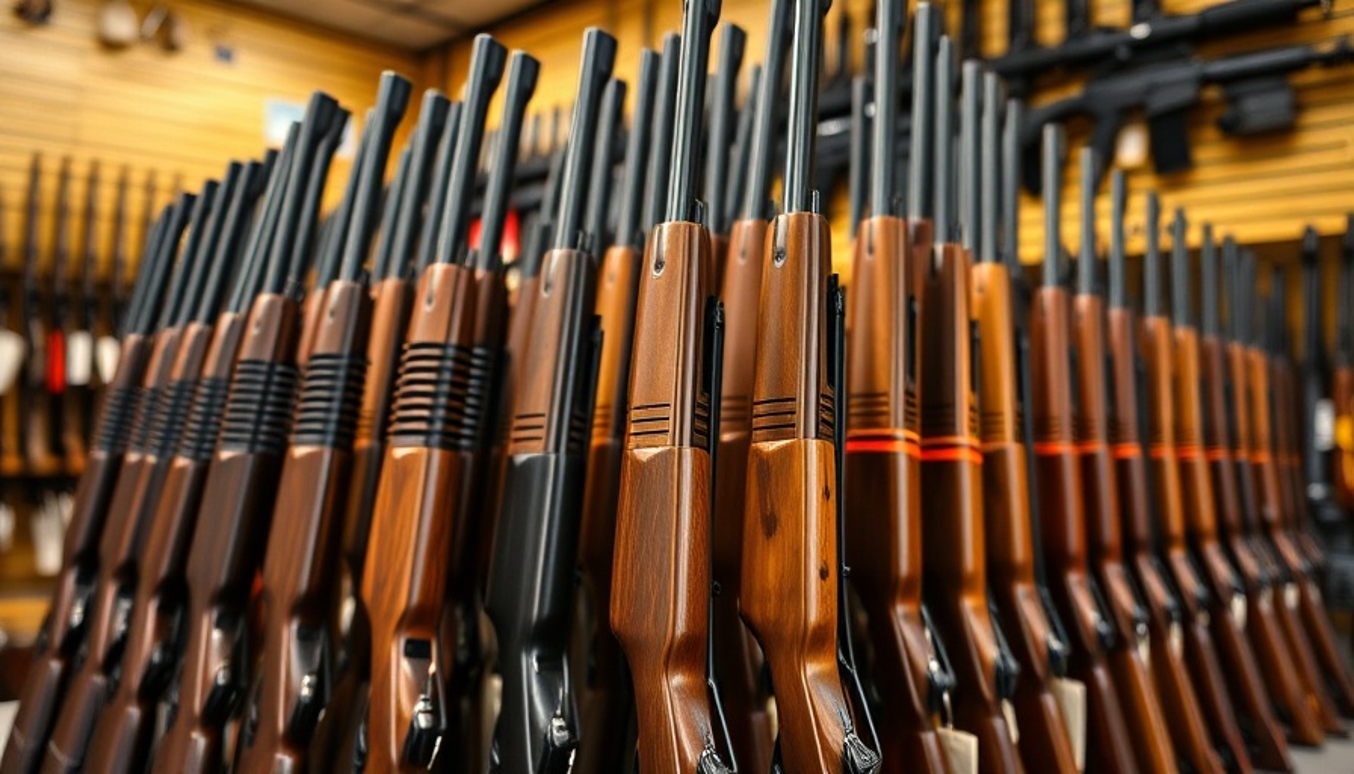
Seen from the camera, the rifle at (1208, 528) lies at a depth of 1990 mm.
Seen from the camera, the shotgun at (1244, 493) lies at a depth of 2200 mm.
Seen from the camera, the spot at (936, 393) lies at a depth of 1406 mm.
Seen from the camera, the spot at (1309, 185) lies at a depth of 2667 mm.
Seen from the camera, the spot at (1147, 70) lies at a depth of 2807 mm.
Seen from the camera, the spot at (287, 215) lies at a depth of 1561 mm.
